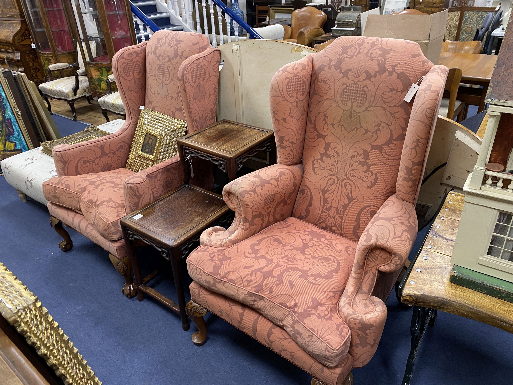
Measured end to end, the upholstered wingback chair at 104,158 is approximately 4.1 feet.
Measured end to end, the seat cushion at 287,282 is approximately 2.1 feet.
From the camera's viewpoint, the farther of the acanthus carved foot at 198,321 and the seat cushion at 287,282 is the acanthus carved foot.
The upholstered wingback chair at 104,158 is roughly 2.5 feet across.
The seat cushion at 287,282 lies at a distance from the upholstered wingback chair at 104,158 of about 4.6 feet.
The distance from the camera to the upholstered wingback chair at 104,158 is 8.6 feet.
